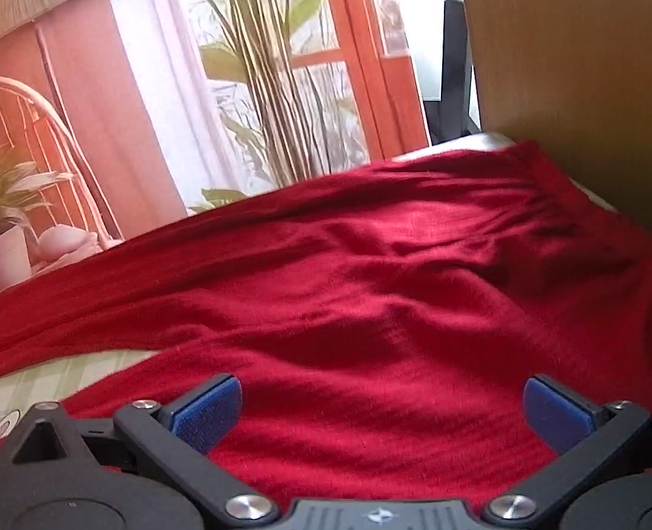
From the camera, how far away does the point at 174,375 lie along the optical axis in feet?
0.854

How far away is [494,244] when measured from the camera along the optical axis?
0.842ft

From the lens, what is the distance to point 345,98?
0.595m

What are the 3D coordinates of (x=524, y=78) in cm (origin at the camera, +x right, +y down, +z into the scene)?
(20.7, -20.3, 42.1)

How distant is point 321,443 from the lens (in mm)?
200

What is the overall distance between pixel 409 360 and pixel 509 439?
69mm

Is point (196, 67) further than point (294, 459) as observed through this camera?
Yes

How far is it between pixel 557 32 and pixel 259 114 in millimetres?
383

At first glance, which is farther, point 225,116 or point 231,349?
point 225,116

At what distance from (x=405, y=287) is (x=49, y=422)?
21.8 centimetres

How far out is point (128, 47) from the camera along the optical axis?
48.9cm

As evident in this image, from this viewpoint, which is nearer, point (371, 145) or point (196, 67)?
point (196, 67)

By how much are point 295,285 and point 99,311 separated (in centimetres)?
18.1

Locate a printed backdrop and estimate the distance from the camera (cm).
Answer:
(82,111), 50.9 cm

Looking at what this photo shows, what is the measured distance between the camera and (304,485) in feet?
0.594

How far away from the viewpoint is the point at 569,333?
0.675 feet

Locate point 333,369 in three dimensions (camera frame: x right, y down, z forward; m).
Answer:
(0.004, 0.056, 0.240)

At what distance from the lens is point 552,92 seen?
40.2 centimetres

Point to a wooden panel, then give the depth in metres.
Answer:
(582,20), 0.328 metres
